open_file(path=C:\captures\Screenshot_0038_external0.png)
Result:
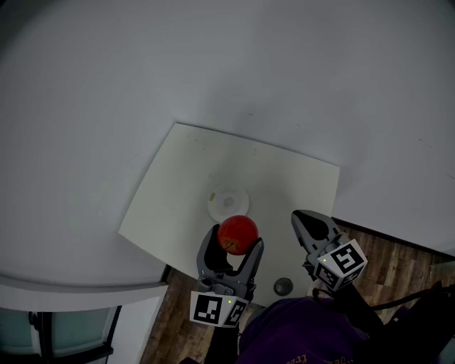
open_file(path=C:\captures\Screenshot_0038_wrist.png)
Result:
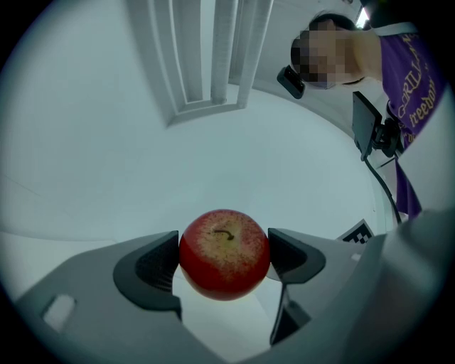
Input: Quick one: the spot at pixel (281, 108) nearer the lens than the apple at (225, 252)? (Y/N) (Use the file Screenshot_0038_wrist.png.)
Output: N.
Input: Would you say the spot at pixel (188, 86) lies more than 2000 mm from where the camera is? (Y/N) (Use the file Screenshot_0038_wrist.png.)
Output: N.
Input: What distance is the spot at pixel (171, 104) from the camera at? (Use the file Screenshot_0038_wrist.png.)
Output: 622 mm.
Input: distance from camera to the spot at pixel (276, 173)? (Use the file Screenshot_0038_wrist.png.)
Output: 604 mm.
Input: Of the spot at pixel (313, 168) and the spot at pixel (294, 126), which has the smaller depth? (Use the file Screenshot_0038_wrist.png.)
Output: The spot at pixel (313, 168).
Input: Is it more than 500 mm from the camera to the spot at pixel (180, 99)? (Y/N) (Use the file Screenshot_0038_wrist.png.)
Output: Y.
